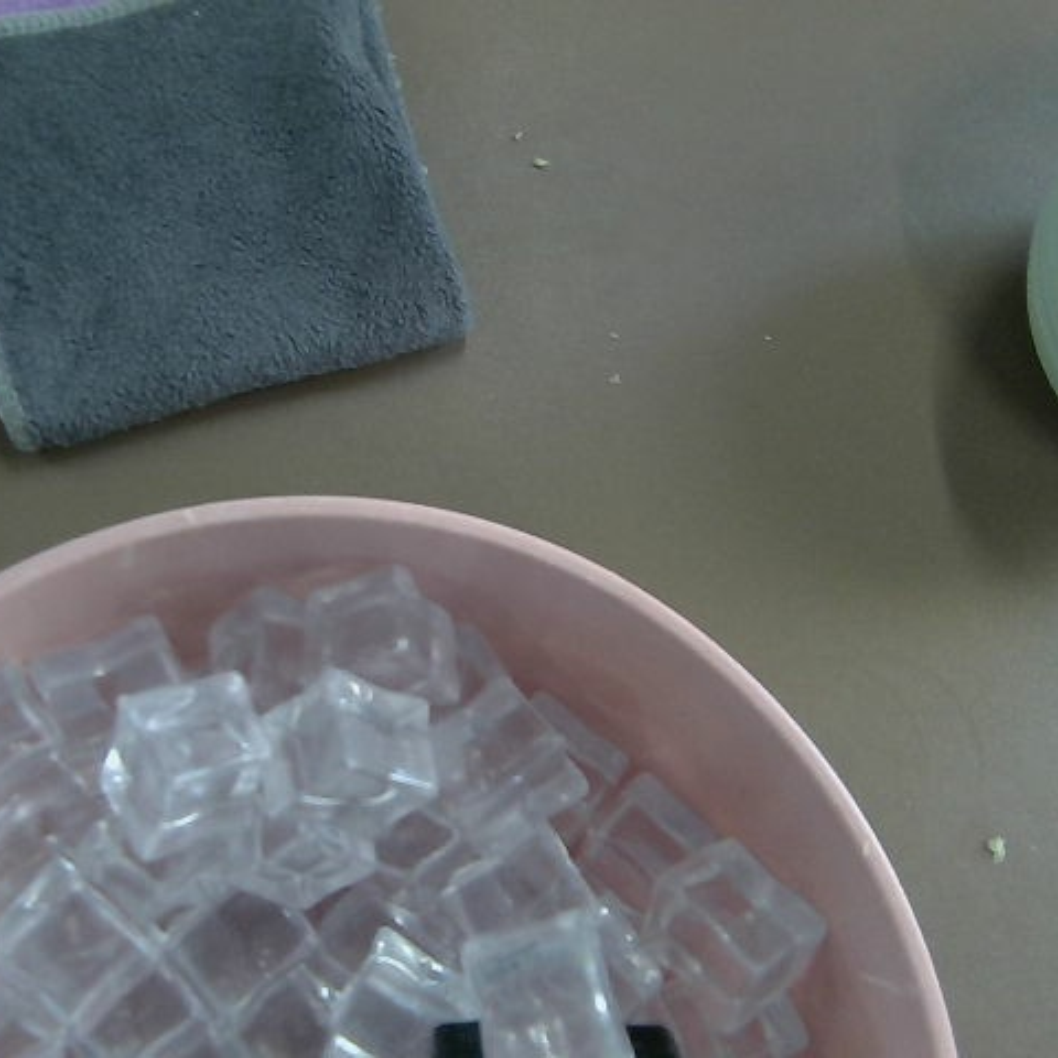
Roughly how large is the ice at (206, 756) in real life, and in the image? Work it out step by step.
True size ≈ 3.0 cm
Edges: (103, 789), (267, 737)
Size in the image = √((267 − 103)² + (789 − 737)²) = 172 px
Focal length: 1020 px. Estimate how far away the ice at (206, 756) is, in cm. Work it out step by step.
Depth = focal length × true size ÷ size in the image = 1020 × 3.0 ÷ 172 = 17.8 cm
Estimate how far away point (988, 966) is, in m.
0.261
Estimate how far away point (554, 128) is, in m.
0.299
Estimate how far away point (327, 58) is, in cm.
27.9
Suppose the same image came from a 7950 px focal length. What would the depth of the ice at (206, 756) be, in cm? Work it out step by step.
Depth = focal length × true size ÷ size in the image = 7950 × 3.0 ÷ 172 = 138.7 cm
